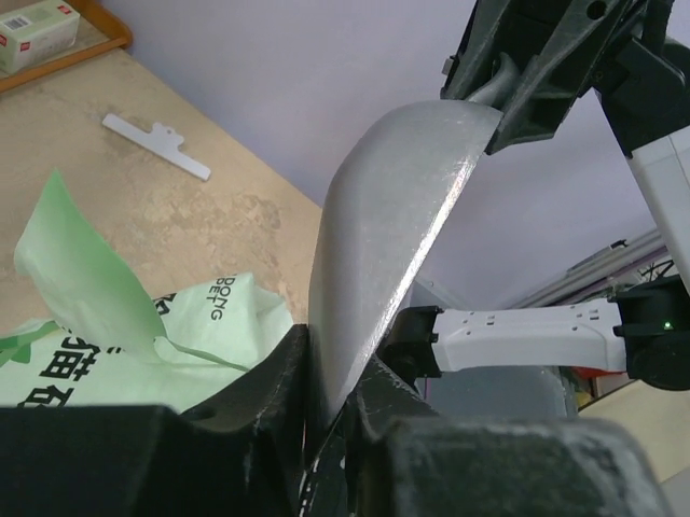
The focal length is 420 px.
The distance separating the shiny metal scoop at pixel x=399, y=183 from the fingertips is 58 mm.
